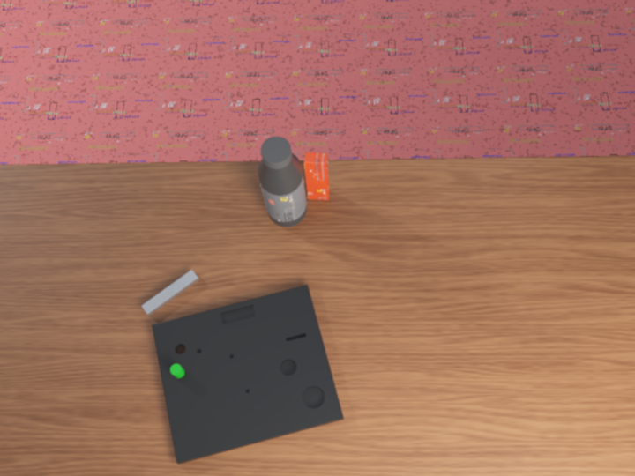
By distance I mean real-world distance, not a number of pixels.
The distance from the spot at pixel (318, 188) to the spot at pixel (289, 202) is 5.5 cm.
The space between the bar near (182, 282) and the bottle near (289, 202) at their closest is 10.6 cm.
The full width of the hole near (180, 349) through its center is 1.1 cm.
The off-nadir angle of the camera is 22 degrees.
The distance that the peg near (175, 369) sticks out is 1.5 cm.
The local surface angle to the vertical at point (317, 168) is 0 degrees.
